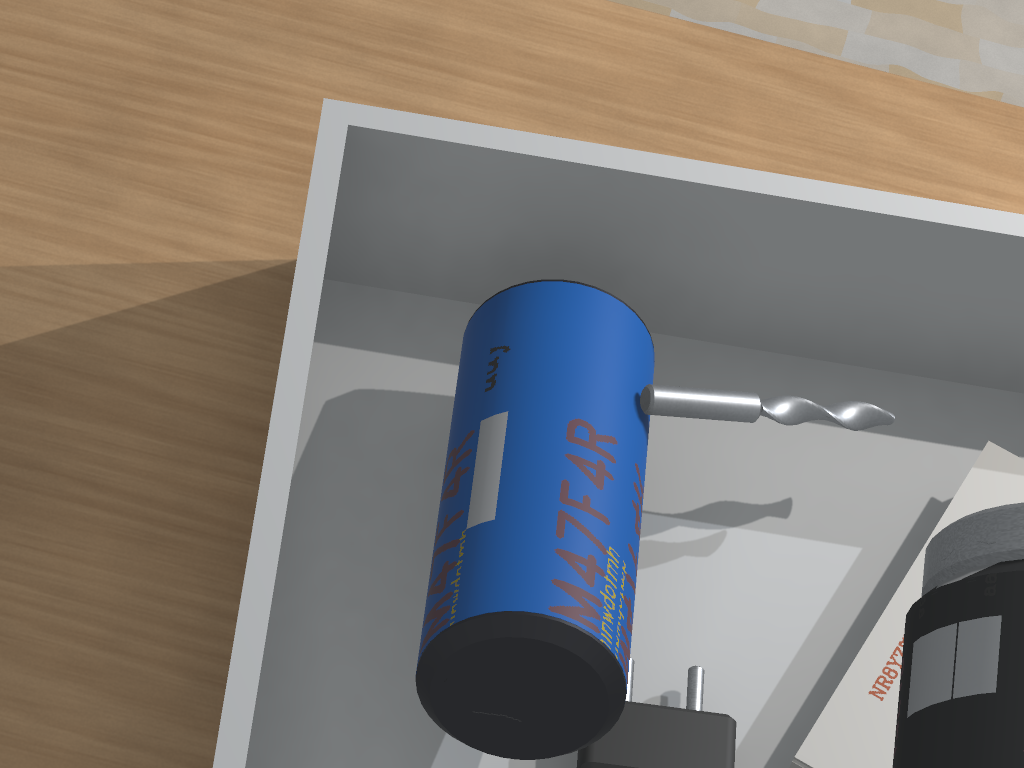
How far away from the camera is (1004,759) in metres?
0.860

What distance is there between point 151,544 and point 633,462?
0.135 metres

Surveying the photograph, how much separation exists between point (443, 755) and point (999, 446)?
193 millimetres

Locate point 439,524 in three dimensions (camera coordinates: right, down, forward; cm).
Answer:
(-1.9, 3.6, 97.0)

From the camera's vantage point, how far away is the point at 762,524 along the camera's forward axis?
1.041 meters

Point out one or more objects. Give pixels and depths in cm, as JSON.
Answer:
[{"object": "charger", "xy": [665, 734], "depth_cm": 98.2}]

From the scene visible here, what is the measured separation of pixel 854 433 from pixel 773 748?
10.6 cm

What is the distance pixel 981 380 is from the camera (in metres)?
1.075

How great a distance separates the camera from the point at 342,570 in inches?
39.94

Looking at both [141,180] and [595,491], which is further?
[141,180]

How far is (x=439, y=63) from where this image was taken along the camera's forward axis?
3.674 feet

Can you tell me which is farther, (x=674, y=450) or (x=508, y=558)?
(x=674, y=450)

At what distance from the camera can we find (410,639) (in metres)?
1.005

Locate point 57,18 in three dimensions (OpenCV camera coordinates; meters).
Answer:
(-0.134, -0.108, 1.109)

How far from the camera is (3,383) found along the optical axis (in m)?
1.036

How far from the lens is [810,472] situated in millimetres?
1053

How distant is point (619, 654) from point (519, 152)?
0.500 ft

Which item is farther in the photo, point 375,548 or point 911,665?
point 375,548
